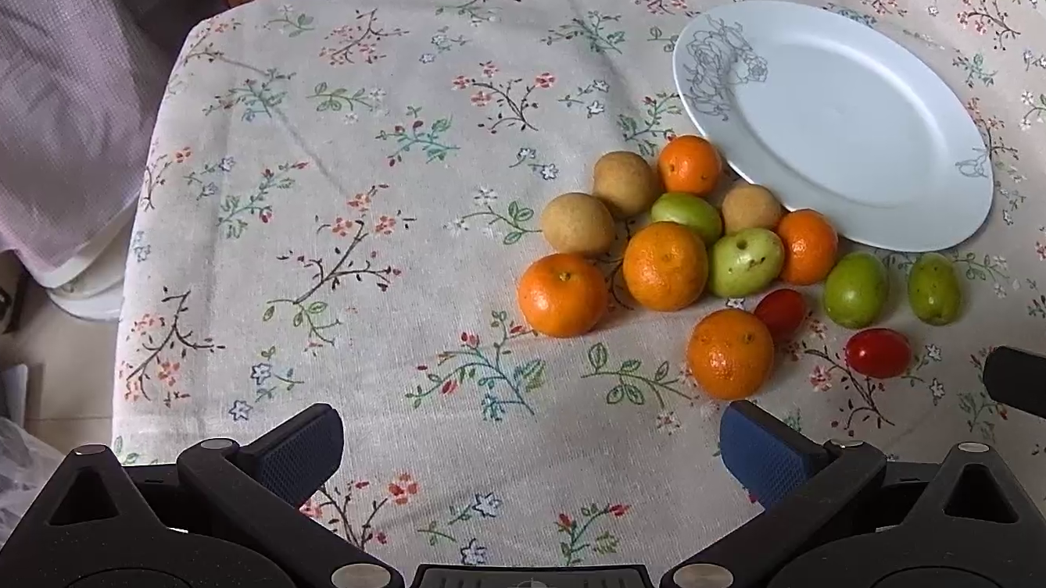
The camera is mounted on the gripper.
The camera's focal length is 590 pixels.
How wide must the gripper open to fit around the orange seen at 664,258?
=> ~0.034 metres.
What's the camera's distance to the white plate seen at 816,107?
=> ~0.302 metres.
